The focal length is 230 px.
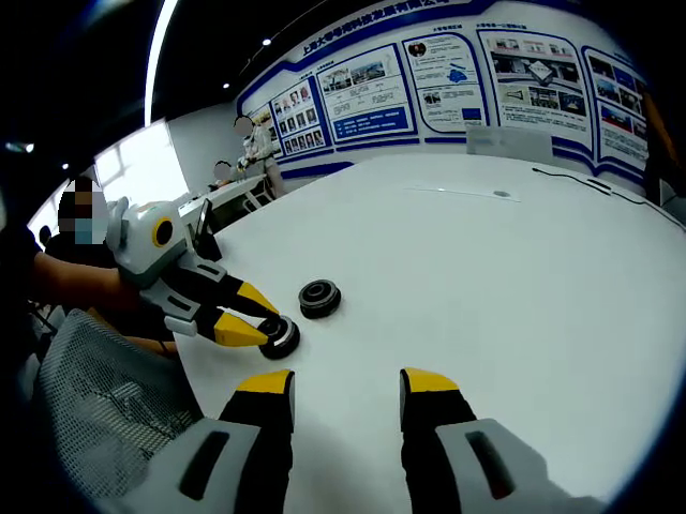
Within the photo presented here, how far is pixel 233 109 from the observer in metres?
3.25

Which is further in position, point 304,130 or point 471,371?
point 304,130

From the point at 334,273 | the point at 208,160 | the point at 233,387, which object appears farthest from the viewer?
the point at 208,160

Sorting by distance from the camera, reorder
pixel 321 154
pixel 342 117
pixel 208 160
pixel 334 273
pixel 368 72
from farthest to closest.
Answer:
1. pixel 208 160
2. pixel 321 154
3. pixel 342 117
4. pixel 368 72
5. pixel 334 273

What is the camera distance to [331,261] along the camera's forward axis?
31.4 cm

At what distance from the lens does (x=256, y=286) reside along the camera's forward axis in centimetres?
30.4

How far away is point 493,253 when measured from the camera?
0.804 ft

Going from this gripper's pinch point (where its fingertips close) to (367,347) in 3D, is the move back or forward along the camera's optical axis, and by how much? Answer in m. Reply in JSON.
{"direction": "forward", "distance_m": 0.058}

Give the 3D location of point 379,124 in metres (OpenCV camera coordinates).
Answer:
(0.357, -1.552, 2.133)

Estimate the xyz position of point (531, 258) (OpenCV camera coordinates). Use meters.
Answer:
(0.231, -0.009, 0.216)

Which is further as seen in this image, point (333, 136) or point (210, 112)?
point (210, 112)

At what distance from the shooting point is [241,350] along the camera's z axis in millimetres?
206

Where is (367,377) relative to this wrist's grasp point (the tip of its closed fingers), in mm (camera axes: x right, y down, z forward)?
(11, 25, 34)

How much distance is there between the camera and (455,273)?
0.768 feet

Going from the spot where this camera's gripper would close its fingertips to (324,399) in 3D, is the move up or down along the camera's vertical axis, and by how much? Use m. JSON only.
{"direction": "down", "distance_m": 0.040}

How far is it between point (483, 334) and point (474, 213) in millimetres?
261

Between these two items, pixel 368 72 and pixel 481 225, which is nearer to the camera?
pixel 481 225

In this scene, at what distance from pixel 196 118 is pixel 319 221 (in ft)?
14.49

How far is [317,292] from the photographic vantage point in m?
0.23

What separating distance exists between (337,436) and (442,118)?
235.6cm

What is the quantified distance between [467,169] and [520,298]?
23.69 inches

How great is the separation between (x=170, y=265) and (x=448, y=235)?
352 mm

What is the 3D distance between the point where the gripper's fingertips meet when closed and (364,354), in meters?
0.06

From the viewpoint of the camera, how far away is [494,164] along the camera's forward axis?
0.65 metres

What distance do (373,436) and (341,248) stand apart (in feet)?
0.86

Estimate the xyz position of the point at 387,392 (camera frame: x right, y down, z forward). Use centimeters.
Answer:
(2.9, 9.2, 14.4)

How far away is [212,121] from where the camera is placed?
3.04 meters
